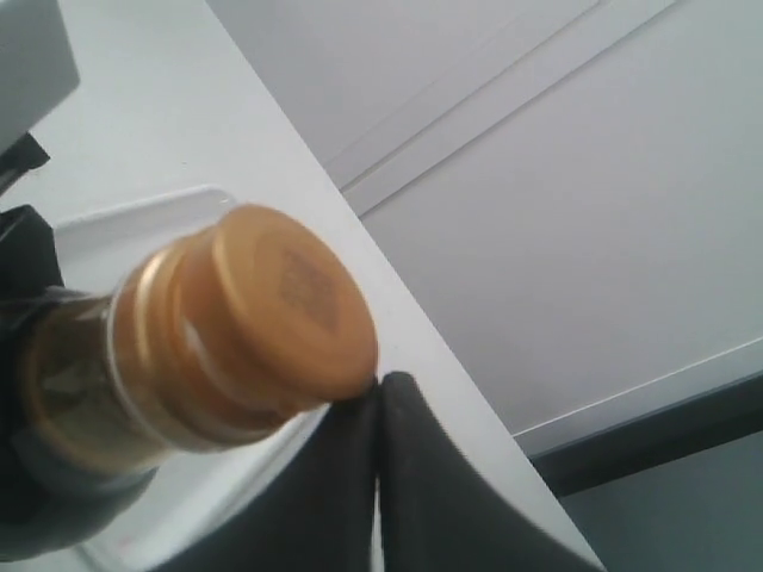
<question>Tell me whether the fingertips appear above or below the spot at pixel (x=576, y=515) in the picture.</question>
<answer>Above</answer>
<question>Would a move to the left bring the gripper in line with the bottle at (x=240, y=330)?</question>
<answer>Yes</answer>
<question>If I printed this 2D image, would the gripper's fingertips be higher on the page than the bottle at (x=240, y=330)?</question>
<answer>No</answer>
